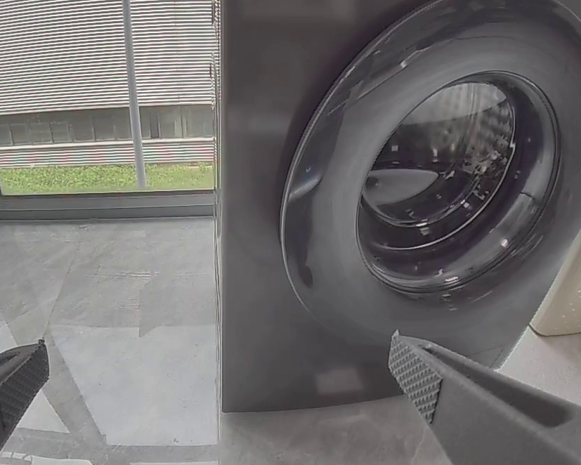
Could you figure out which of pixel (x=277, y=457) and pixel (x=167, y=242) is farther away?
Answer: Pixel (x=167, y=242).
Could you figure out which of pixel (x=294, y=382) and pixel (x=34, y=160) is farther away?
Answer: Pixel (x=34, y=160).
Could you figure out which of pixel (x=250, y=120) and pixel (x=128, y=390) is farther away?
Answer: Pixel (x=128, y=390).
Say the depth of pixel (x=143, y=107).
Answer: 99.0 cm.
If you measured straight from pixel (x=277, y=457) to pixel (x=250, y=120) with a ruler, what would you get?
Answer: 56.2 cm.
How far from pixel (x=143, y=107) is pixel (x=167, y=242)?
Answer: 42.1 cm.
